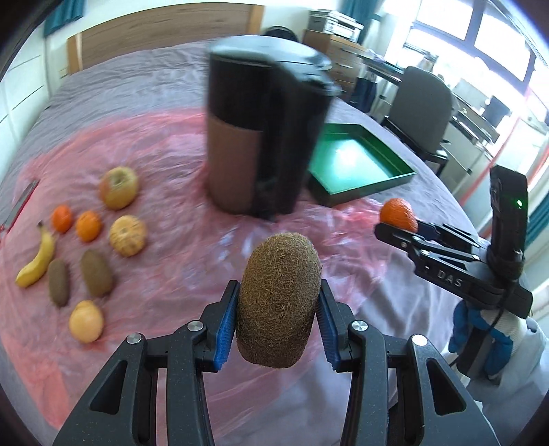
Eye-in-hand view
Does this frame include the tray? yep
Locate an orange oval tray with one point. not in the image
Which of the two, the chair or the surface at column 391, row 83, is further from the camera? the surface at column 391, row 83
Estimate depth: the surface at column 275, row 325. about 88 mm
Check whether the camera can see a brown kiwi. yep
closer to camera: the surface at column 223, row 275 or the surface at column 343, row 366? the surface at column 343, row 366
